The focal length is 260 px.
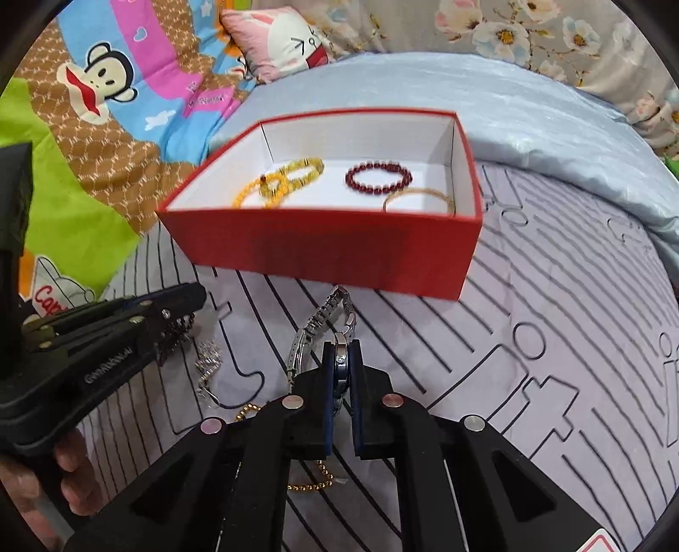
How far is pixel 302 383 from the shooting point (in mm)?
90

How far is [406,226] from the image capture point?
0.118m

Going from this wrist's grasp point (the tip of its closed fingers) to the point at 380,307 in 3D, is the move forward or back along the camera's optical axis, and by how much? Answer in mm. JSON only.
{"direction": "forward", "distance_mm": 33}

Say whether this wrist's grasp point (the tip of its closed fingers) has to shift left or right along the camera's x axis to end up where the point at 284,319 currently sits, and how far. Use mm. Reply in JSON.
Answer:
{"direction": "left", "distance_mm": 37}

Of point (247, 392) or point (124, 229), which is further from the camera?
point (124, 229)

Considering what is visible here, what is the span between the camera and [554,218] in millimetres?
183

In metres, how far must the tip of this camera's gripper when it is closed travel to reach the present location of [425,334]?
0.052

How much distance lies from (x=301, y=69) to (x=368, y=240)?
2.903ft

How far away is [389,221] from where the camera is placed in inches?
4.68

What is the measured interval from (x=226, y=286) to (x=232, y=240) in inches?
1.73

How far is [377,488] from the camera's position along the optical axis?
102 mm

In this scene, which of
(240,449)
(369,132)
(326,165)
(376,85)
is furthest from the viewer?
(376,85)

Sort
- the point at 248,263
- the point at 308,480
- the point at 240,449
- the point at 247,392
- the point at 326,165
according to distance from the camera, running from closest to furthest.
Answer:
the point at 240,449, the point at 308,480, the point at 247,392, the point at 248,263, the point at 326,165

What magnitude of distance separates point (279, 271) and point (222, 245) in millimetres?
47

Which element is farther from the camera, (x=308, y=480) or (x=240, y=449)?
(x=308, y=480)

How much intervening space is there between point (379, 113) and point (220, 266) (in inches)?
8.49

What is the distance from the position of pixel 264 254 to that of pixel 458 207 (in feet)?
0.486

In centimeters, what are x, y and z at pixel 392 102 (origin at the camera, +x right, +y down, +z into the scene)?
(7.5, -26.9, 31.4)

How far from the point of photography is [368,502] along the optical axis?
0.321 feet

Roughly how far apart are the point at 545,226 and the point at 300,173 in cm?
26.1

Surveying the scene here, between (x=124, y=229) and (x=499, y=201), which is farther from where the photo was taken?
(x=124, y=229)

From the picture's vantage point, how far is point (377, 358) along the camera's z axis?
0.144m

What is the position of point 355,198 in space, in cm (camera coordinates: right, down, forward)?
(1.4, -8.0, 23.3)

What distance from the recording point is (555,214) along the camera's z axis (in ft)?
0.609

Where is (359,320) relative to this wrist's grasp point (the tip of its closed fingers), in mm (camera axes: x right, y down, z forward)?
(10, -15, 30)

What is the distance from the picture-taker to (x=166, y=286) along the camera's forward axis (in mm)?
207

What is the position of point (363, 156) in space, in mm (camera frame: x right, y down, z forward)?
(26, -147, 274)
